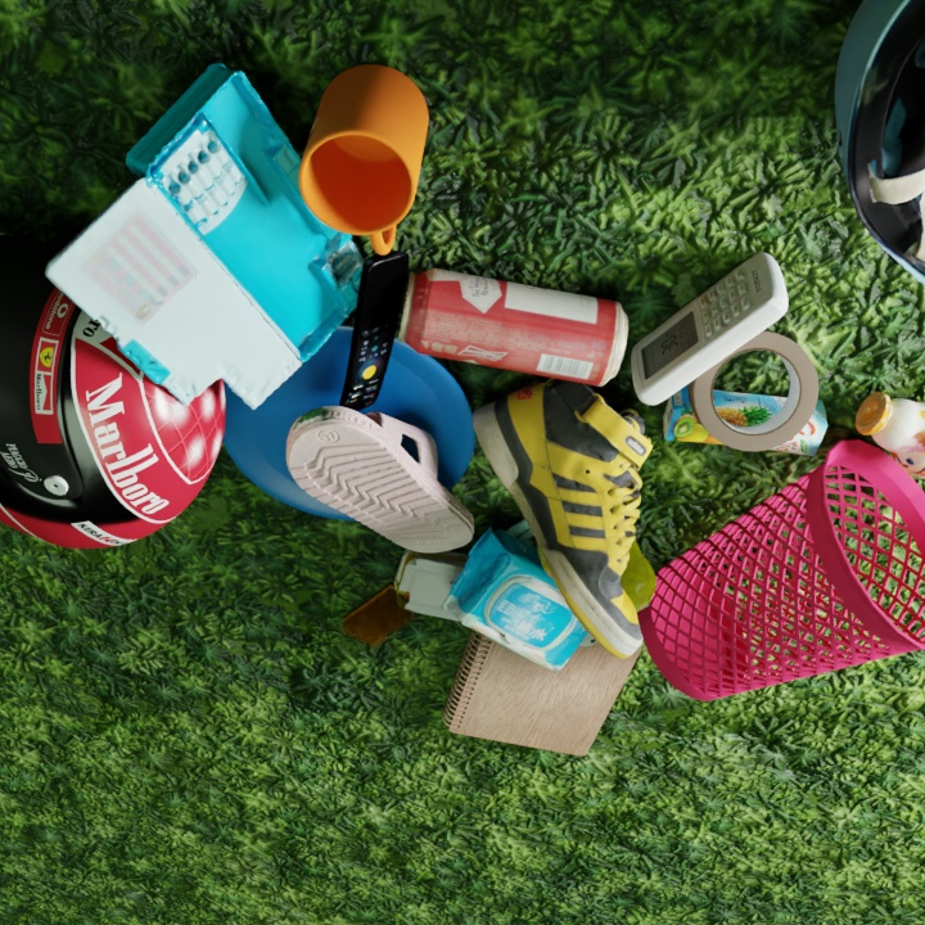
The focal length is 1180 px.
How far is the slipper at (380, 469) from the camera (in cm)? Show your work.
Opposite edges: (288, 431), (473, 535)
Actual size across the line of sight ~ 18.0 cm
Size in pixels = sqrt((473 - 288)**2 + (535 - 431)**2) = 212 px
Distance = focal length * actual size / size in pixels = 1180 * 18.0 / 212 = 100.2 cm
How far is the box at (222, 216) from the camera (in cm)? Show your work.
Opposite edges: (298, 156), (117, 344)
Actual size across the line of sight ~ 18.2 cm
Size in pixels = sqrt((298 - 117)**2 + (344 - 156)**2) = 261 px
Distance = focal length * actual size / size in pixels = 1180 * 18.2 / 261 = 82.3 cm
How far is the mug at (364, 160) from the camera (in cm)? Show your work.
Opposite edges: (393, 68), (341, 232)
Actual size across the line of sight ~ 11.9 cm
Size in pixels = sqrt((393 - 341)**2 + (232 - 68)**2) = 172 px
Distance = focal length * actual size / size in pixels = 1180 * 11.9 / 172 = 81.6 cm
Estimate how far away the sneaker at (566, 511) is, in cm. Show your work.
Opposite edges: (501, 398), (636, 652)
Actual size across the line of sight ~ 23.5 cm
Size in pixels = sqrt((636 - 501)**2 + (652 - 398)**2) = 288 px
Distance = focal length * actual size / size in pixels = 1180 * 23.5 / 288 = 96.3 cm
